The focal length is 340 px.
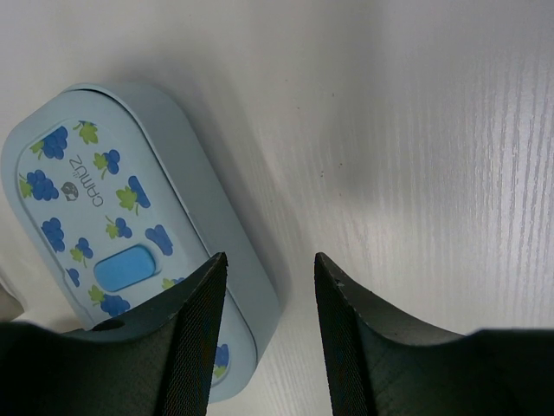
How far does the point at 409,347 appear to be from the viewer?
1.75 inches

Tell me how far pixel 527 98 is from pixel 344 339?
126 millimetres

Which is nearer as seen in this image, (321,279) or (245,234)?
(321,279)

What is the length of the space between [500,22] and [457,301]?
0.427 feet

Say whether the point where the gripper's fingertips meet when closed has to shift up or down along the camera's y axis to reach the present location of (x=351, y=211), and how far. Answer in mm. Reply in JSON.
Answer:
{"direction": "up", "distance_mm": 20}

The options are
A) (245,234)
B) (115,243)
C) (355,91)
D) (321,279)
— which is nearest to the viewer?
(321,279)

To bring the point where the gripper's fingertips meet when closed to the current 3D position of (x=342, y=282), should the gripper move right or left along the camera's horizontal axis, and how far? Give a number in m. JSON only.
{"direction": "right", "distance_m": 0.024}

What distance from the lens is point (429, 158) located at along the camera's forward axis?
157mm

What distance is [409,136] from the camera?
15.7cm

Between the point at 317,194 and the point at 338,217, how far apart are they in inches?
0.67

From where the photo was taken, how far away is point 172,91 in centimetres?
19.2

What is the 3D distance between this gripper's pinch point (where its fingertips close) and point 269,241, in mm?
58

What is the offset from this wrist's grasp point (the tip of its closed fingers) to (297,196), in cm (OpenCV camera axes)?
(1.5, -2.8, 4.0)

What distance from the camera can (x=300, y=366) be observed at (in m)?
0.24

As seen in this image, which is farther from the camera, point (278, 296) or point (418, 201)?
point (278, 296)

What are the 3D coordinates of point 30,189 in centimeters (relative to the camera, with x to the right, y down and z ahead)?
(-13.8, -1.2, 18.8)

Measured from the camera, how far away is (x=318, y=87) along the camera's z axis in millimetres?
163

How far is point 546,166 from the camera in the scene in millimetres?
142

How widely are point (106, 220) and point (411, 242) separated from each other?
16.0cm

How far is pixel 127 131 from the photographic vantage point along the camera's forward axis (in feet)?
0.52

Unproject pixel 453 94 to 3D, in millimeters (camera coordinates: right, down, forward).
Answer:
(76, -50, 145)

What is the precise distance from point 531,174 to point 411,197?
0.05 metres

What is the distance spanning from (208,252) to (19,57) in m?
0.19

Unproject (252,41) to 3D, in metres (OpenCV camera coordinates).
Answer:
(-0.012, -0.084, 0.166)

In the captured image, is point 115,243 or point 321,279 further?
point 115,243

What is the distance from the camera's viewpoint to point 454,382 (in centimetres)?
4.0

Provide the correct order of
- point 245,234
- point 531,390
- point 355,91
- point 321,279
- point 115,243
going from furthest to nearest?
point 245,234
point 115,243
point 355,91
point 321,279
point 531,390
